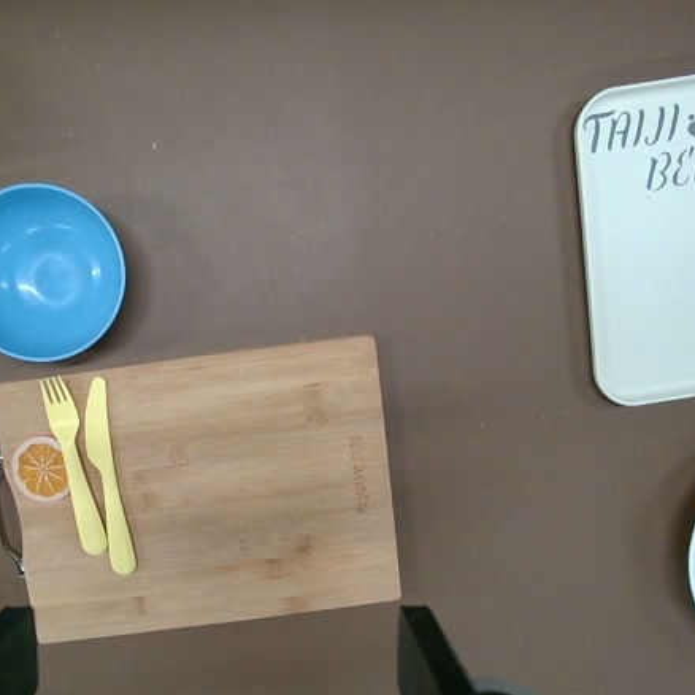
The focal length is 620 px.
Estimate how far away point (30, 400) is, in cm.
52.1
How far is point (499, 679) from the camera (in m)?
0.568
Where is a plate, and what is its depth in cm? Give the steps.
Pixel: (667, 146)
Edge pixels: (667, 80), (667, 399)
Apparent size = 399 - 80 = 319 px
True size ≈ 26.6 cm
Depth = focal length · true size / apparent size = 620 · 26.6 / 319 = 51.7 cm
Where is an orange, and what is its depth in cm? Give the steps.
Pixel: (38, 467)
Edge pixels: (30, 438), (46, 501)
Apparent size = √((46 - 30)² + (501 - 438)²) = 65 px
True size ≈ 5.6 cm
Depth = focal length · true size / apparent size = 620 · 5.6 / 65 = 53.4 cm
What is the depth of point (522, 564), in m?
0.556
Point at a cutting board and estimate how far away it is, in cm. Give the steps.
Pixel: (249, 453)
Edge pixels: (19, 515), (387, 466)
Apparent size = √((387 - 19)² + (515 - 466)²) = 371 px
True size ≈ 32.2 cm
Depth = focal length · true size / apparent size = 620 · 32.2 / 371 = 53.8 cm
